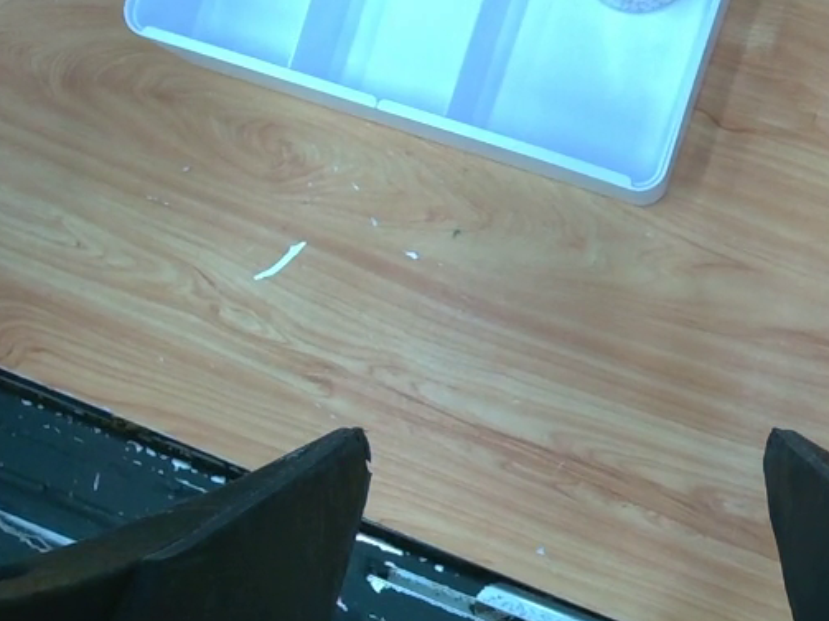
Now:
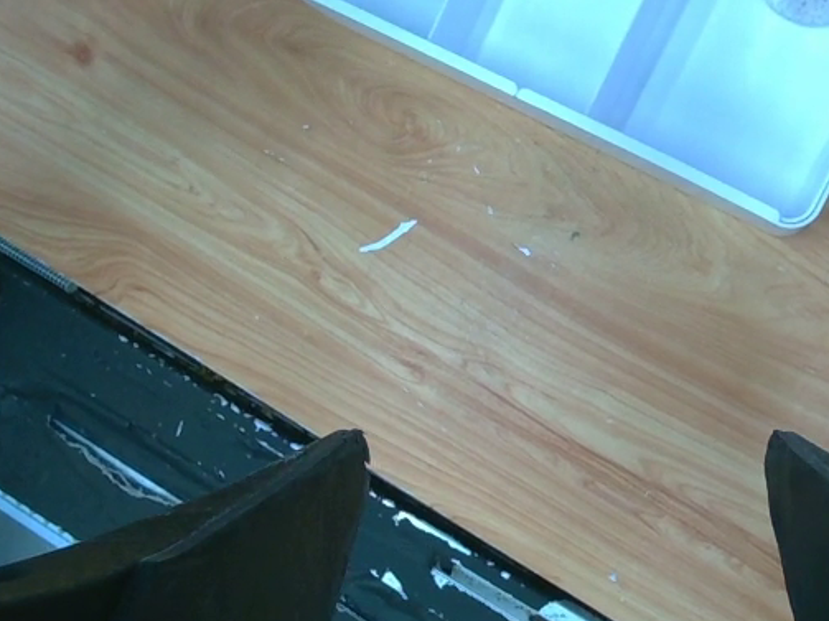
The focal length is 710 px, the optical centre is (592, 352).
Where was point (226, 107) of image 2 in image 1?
[104, 161]
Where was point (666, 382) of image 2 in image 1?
[561, 356]
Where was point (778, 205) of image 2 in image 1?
[631, 173]
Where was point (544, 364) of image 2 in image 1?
[446, 358]
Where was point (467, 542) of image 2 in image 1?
[397, 543]
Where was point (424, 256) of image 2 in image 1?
[317, 274]
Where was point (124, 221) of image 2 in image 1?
[13, 286]
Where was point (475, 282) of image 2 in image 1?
[369, 291]
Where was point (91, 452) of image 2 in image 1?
[5, 521]
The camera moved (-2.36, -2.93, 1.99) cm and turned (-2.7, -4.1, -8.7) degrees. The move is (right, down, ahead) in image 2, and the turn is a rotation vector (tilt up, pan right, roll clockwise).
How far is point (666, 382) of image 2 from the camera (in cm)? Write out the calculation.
Match in image 1: (561, 356)
Lens distortion: small
With the camera's turn undone = (561, 356) rotated by (2.7, 4.1, 8.7) degrees = (614, 322)
Parallax in y = 322 − 382 = -60 px
Pixels from centre = 322 − 352 = -30 px
Depth = (focal length × move down − pixels from centre × move ahead) / parallax = (710 × (-2.93) − (-30) × 1.99) / (-60) = (-2080.3 − (-59.7)) / (-60) = -2020.6 / (-60) = 33.7 cm
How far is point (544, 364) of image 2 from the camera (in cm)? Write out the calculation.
Match in image 1: (446, 358)
Lens distortion: small
With the camera's turn undone = (446, 358) rotated by (2.7, 4.1, 8.7) degrees = (501, 307)
Parallax in y = 307 − 364 = -57 px
Pixels from centre = 307 − 352 = -45 px
Depth = (focal length × move down − pixels from centre × move ahead) / parallax = (710 × (-2.93) − (-45) × 1.99) / (-57) = (-2080.3 − (-89.55)) / (-57) = -1990.75 / (-57) = 34.9 cm
